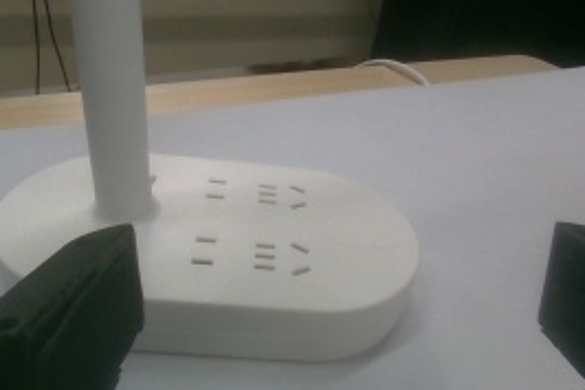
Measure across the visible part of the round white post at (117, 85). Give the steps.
Actual span ≈ 2.0 cm
Endpoints: (82, 87), (144, 84)
Apparent span = √((144 - 82)² + (87 - 84)²) = 62 px
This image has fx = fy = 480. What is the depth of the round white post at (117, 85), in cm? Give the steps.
Distance from the camera = focal length × actual span / apparent span = 480 × 2.0 / 62 = 15.5 cm
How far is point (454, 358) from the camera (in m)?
0.200
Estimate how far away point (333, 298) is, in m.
0.178
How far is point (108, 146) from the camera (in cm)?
17.6
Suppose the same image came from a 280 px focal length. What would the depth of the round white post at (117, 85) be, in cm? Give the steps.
Distance from the camera = focal length × actual span / apparent span = 280 × 2.0 / 62 = 9.0 cm
